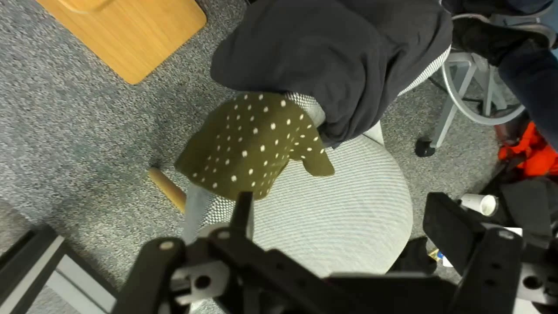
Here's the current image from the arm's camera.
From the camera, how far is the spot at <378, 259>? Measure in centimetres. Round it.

72

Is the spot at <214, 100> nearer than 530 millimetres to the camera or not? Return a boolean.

false

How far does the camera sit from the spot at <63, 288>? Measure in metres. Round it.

0.91

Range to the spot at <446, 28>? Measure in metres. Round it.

0.29

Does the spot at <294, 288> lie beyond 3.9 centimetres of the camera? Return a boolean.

true

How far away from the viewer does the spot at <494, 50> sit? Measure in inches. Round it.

35

